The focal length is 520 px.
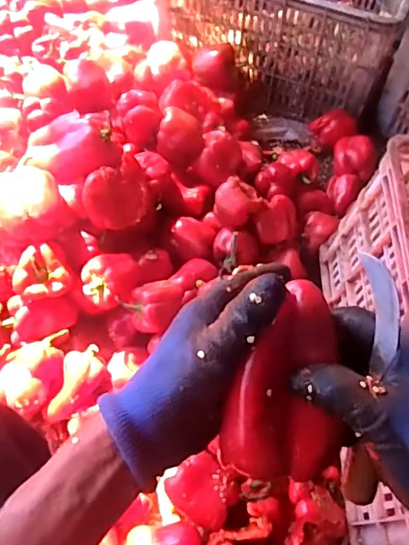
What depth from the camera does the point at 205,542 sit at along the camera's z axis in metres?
0.71

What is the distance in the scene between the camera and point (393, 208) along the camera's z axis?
0.66 m

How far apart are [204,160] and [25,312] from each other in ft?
1.28

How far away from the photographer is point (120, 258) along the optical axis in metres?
0.80

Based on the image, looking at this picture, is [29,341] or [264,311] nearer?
[264,311]

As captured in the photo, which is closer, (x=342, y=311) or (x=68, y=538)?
(x=68, y=538)

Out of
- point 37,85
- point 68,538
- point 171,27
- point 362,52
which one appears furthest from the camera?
point 171,27

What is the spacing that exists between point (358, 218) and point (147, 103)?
410 mm

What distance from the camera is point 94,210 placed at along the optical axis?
789 millimetres

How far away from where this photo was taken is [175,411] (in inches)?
12.83

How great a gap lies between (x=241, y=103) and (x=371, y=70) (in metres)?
0.30

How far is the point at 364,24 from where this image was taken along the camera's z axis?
3.103 ft

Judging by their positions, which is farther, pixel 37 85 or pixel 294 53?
pixel 294 53

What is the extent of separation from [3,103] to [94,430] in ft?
2.39

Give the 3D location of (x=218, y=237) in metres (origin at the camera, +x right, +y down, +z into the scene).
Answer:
(0.024, -0.060, 0.873)

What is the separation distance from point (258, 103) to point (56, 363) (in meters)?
0.74

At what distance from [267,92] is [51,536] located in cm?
105.1

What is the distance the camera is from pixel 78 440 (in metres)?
0.33

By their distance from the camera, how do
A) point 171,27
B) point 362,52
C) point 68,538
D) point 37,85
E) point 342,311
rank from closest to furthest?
1. point 68,538
2. point 342,311
3. point 37,85
4. point 362,52
5. point 171,27

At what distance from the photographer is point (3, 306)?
798mm

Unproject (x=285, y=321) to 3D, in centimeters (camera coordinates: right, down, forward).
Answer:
(5.4, 3.2, 34.4)

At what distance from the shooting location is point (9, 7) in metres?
1.27

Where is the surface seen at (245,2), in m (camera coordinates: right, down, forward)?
(0.083, -0.549, 1.023)
